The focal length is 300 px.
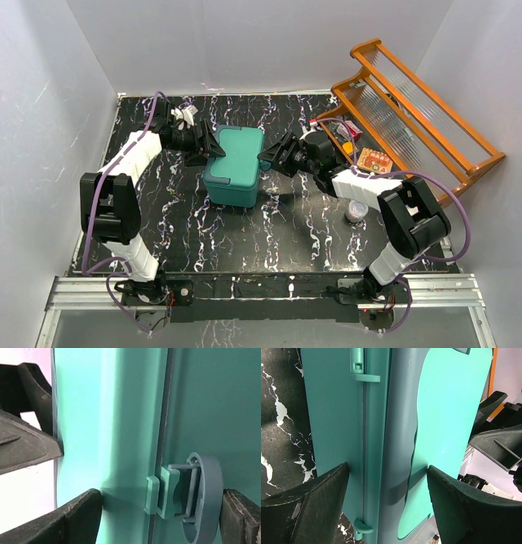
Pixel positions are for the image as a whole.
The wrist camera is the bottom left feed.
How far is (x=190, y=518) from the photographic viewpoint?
0.15 meters

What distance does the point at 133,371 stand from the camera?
135 millimetres

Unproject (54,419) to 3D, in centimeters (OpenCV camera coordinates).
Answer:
(-6.2, -2.1, 26.0)

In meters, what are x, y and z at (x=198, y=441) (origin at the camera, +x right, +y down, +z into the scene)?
(0.037, -0.003, 0.159)

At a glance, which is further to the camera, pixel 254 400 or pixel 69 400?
pixel 69 400

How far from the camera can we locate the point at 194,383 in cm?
14.6

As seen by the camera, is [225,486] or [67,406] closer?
[225,486]

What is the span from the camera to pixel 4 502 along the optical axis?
2.334ft

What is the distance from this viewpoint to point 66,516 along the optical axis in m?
0.10

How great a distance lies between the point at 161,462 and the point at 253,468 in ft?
0.23

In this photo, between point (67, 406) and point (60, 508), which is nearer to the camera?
point (60, 508)

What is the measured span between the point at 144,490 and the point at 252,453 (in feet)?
0.25

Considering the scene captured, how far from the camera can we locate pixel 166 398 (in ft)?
0.47

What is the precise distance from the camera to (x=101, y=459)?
151 millimetres

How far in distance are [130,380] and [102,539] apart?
3.30 inches

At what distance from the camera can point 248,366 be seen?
0.516ft

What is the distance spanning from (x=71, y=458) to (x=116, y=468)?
0.07 meters
